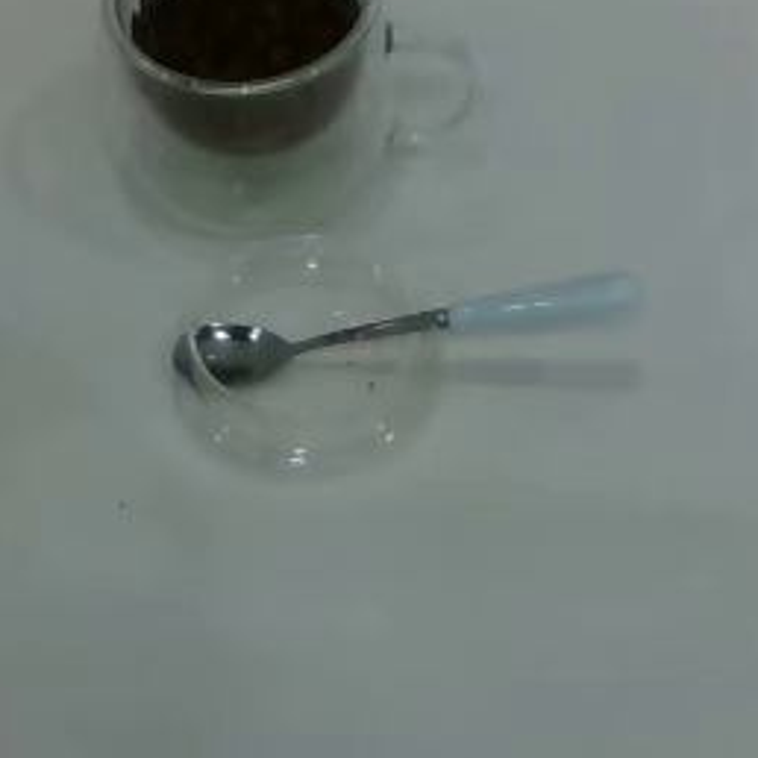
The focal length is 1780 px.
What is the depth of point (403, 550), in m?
0.538
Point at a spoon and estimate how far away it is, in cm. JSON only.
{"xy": [242, 354], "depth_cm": 57.5}
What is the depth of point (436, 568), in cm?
53.4
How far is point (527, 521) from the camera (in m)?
0.542
